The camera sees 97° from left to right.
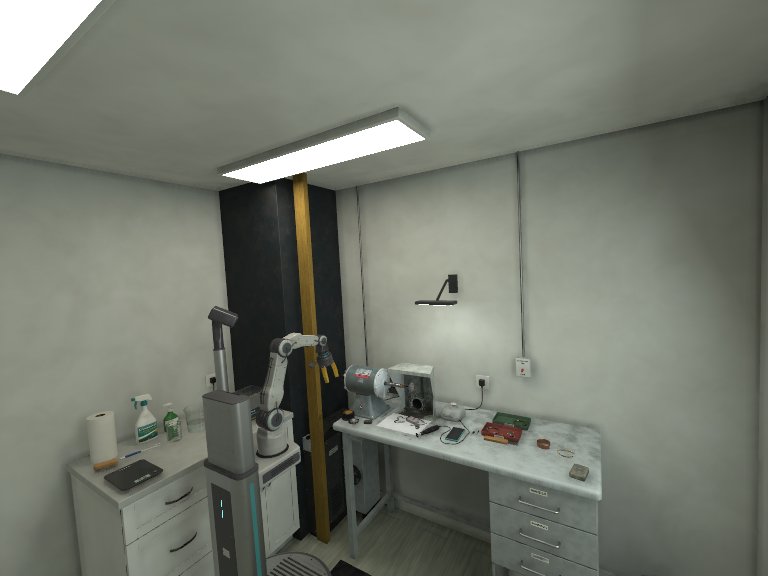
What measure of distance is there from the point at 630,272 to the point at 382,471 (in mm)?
2170

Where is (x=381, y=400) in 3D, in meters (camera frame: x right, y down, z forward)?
(-0.016, 0.735, 2.225)

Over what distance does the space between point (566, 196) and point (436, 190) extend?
0.766 meters

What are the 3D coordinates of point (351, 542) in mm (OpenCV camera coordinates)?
(-205, 1605, 2149)

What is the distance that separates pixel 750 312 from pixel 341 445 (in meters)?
2.402

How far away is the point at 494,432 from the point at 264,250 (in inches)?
70.60

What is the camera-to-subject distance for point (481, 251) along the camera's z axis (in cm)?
211.2

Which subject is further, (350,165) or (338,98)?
(350,165)

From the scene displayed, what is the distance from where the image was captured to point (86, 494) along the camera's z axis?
1.668 m

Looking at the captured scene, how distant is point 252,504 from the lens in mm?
1411

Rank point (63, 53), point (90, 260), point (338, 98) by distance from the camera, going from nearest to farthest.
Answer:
point (63, 53)
point (338, 98)
point (90, 260)

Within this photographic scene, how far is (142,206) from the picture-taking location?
207.4cm

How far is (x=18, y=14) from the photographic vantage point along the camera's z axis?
725 mm

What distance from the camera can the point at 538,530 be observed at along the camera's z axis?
1494mm

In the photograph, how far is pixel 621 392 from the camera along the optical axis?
178.5cm

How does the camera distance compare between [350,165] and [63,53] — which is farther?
[350,165]

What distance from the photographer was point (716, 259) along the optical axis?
1553mm

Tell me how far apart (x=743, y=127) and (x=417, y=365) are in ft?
6.280

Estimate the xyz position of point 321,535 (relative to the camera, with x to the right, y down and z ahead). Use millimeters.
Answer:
(-422, 1671, 2301)

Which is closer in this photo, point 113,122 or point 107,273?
point 113,122

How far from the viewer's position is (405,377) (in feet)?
7.319

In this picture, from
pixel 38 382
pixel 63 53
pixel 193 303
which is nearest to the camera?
pixel 63 53

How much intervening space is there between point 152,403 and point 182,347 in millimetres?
367
